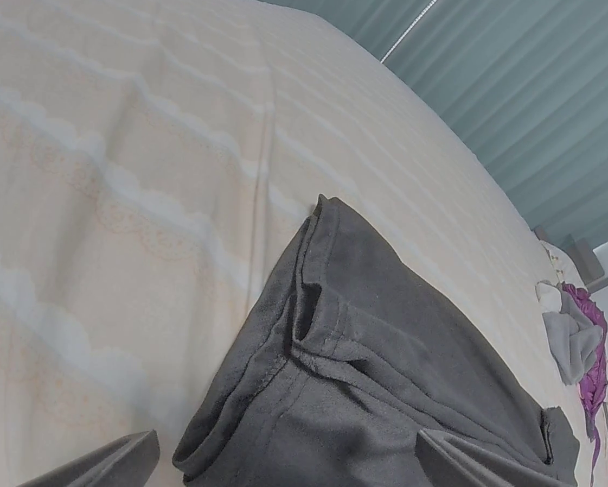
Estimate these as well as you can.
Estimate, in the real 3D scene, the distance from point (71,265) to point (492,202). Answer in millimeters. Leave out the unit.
936

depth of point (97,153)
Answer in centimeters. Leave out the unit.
12.8

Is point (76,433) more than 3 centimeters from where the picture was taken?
Yep

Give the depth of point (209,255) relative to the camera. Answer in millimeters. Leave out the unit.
135

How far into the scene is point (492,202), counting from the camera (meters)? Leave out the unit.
0.756

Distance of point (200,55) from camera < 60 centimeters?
Yep

